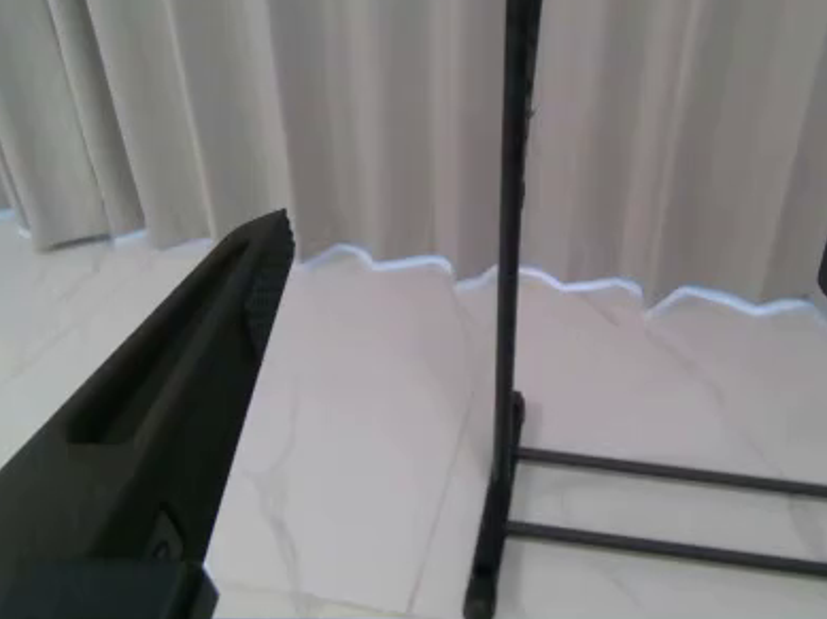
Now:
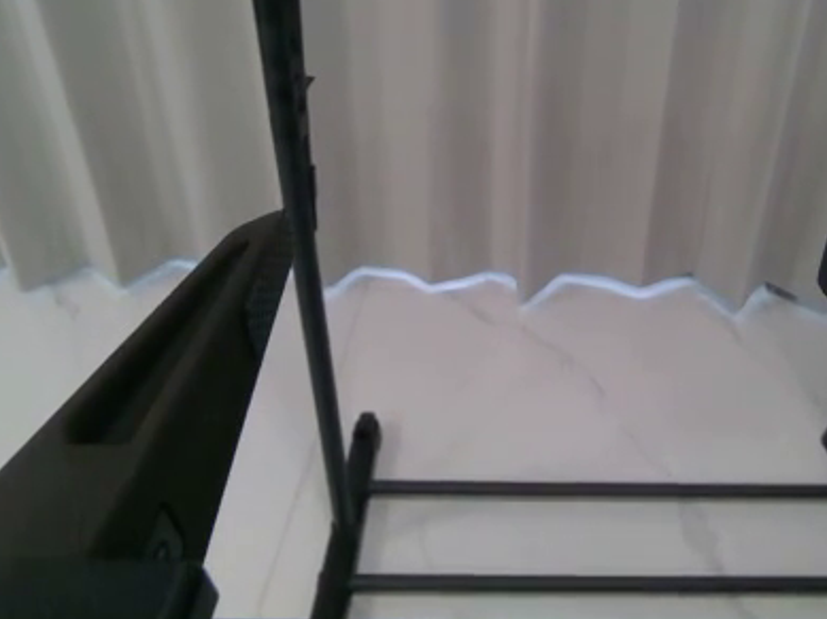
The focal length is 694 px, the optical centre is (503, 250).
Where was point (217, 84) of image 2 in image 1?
[402, 96]
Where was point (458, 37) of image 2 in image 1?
[616, 69]
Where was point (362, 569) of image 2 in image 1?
[513, 518]
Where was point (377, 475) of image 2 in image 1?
[523, 444]
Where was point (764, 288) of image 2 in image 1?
out of view
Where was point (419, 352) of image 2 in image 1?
[555, 343]
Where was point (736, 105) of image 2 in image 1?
out of view
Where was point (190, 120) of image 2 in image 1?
[375, 125]
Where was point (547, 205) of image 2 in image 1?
[678, 223]
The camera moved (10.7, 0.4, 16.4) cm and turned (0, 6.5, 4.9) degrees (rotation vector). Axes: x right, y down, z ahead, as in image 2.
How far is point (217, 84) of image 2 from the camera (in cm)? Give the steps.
Match in image 1: (402, 96)
Lens distortion: small
With the camera's turn undone = (402, 96) rotated by (0, -6.5, -4.9) degrees = (307, 105)
Shift in x = 307 - 217 = 90 px
Pixels from centre = 307 - 503 = -196 px
Depth = (focal length · move right - pixels from centre · move ahead) / shift = (694 · 10.7 - (-196) · 16.4) / 90 = (7425.8 - (-3214.4)) / 90 = 10640.2 / 90 = 118.2 cm
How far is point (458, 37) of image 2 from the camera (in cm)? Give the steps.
Match in image 1: (616, 69)
Lens distortion: small
With the camera's turn undone = (616, 69) rotated by (0, -6.5, -4.9) degrees = (521, 65)
Shift in x = 521 - 458 = 63 px
Pixels from centre = 521 - 503 = 18 px
Depth = (focal length · move right - pixels from centre · move ahead) / shift = (694 · 10.7 - 18 · 16.4) / 63 = (7425.8 - 295.2) / 63 = 7130.6 / 63 = 113.2 cm
